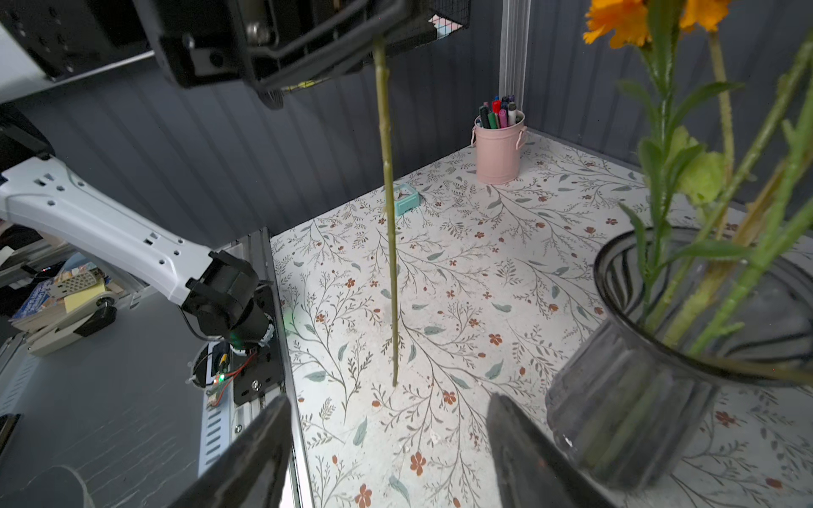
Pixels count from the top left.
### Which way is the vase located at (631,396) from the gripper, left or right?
From what I can see, right.

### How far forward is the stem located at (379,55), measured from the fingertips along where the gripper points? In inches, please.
3.0 in forward.

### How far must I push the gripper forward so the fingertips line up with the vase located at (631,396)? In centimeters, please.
Around 7.5 cm to go.

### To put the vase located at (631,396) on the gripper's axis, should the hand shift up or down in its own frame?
Move the gripper down.

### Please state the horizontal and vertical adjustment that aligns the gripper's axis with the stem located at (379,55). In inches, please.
Go 0.3 in left and 4.0 in up.

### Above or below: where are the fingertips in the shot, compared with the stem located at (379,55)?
In the shot, the fingertips are below the stem located at (379,55).

